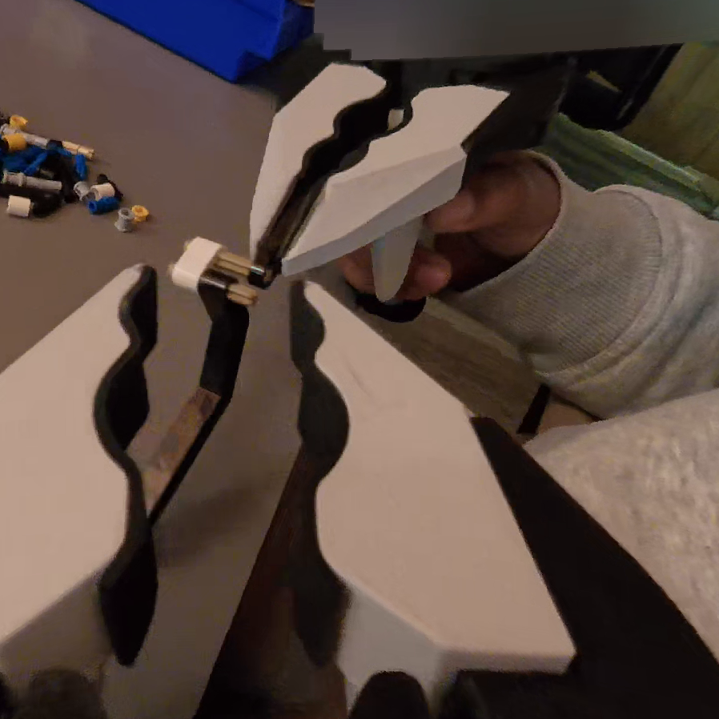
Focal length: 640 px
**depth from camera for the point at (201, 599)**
about 6.7 inches

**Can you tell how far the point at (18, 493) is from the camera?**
about 2.9 inches

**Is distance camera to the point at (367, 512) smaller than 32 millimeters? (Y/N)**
N

